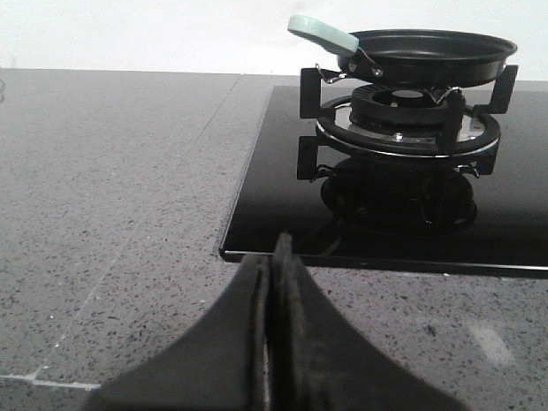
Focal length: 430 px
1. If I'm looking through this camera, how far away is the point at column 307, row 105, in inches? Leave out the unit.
16.7
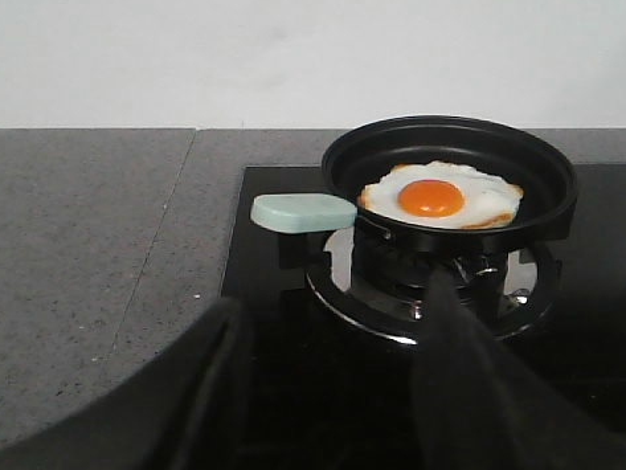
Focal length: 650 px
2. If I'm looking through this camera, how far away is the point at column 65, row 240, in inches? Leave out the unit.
20.2
